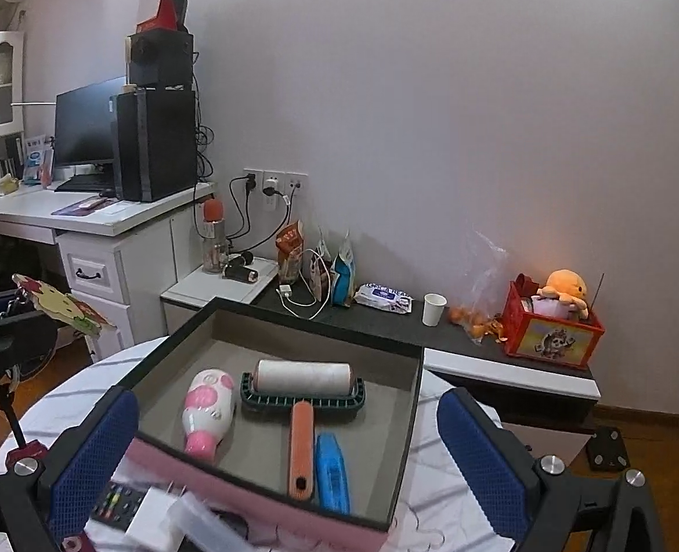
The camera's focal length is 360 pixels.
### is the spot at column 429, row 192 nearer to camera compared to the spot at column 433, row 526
no

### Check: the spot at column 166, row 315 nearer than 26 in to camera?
no

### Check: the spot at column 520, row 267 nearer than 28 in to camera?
no

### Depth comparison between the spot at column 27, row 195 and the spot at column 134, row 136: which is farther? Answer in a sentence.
It's the spot at column 27, row 195.

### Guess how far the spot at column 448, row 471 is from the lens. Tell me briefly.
Approximately 12.0 in.

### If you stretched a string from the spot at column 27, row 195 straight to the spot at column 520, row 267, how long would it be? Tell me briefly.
About 80.8 in apart.

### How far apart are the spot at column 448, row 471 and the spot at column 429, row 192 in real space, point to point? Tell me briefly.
36.5 in

